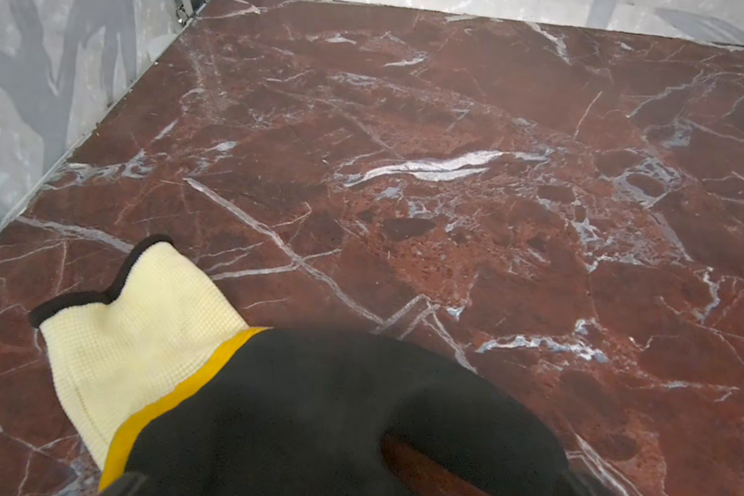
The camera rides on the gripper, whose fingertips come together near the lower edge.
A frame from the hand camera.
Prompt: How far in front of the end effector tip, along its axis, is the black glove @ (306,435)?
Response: around 1.3 inches

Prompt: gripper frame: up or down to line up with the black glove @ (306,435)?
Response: down

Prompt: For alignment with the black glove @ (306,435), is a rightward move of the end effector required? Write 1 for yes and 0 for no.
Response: 0

